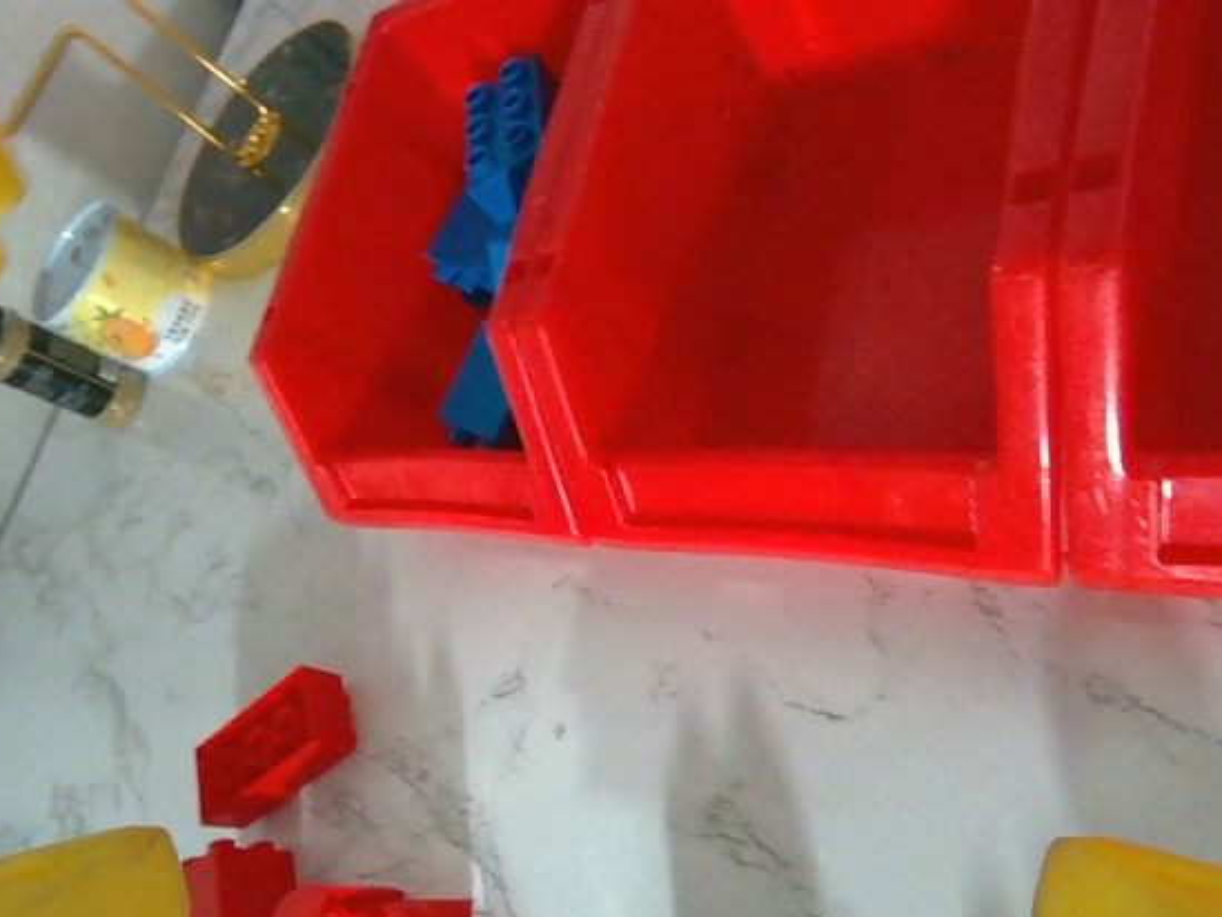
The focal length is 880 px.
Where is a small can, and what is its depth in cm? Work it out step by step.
Location: (105, 290)
Edges: (49, 251), (198, 325)
Span in the image = sqrt((198 - 49)^2 + (325 - 251)^2) = 166 px
Real span: about 9.5 cm
Distance = focal length * real span / span in the image = 880 * 9.5 / 166 = 50.4 cm
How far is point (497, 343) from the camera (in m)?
0.222
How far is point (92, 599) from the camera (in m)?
0.469
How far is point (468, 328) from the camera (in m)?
0.349
